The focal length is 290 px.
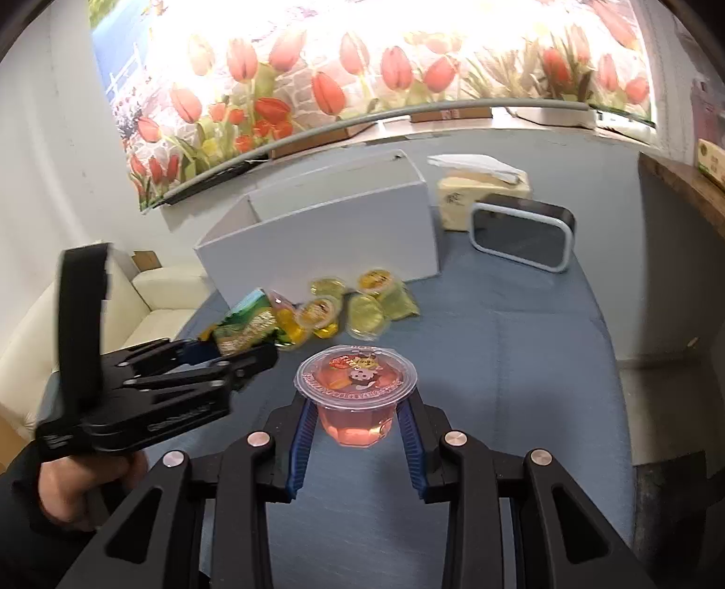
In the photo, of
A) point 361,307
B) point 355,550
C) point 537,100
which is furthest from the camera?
point 537,100

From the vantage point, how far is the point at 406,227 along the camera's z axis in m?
0.306

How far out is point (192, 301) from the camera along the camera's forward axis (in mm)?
953

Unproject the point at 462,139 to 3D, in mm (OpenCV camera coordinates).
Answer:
(195, -303, 483)

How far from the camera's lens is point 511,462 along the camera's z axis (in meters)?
0.065

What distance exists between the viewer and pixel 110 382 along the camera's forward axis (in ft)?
0.396

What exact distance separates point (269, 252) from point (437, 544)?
0.324 metres

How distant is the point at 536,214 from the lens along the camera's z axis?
275 mm

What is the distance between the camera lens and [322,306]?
0.305 meters

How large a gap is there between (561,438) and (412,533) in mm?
128

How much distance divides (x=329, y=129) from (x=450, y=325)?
18.51 inches

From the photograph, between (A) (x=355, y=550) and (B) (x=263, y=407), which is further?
(B) (x=263, y=407)

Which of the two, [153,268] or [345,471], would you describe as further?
[153,268]

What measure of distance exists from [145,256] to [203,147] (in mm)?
782

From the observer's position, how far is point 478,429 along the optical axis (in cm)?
18.9

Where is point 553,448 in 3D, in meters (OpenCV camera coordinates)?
(0.141, 0.110, 0.155)

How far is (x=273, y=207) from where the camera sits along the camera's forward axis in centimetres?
49.1

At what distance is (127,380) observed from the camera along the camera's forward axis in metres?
0.124

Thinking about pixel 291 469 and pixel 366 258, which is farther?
pixel 366 258

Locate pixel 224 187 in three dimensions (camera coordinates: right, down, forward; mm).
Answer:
(-389, -307, 715)

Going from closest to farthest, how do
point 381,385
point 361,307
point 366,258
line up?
point 381,385
point 361,307
point 366,258

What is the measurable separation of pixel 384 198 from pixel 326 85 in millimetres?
378

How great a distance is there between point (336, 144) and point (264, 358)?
57.4 cm
